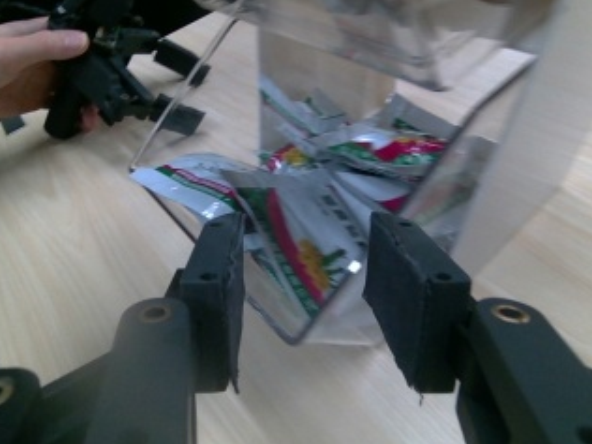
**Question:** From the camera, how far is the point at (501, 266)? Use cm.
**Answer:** approximately 22.0 cm

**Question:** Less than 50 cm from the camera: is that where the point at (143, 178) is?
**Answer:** yes

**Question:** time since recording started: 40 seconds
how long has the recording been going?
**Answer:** it's been going for 40 seconds.

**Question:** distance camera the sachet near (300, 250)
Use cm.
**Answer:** approximately 16.3 cm

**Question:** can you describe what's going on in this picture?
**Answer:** a black two-fingered gripper is in front of a clear plastic container full of shiny printed packets, all on a light wood surface. a hand is holding some black device off to the upper left. the picture is a bit blurry.

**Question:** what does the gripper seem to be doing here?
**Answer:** it looks like it's reaching for a packet at the opening of the clear container.

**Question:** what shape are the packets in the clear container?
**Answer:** flat and rectangular

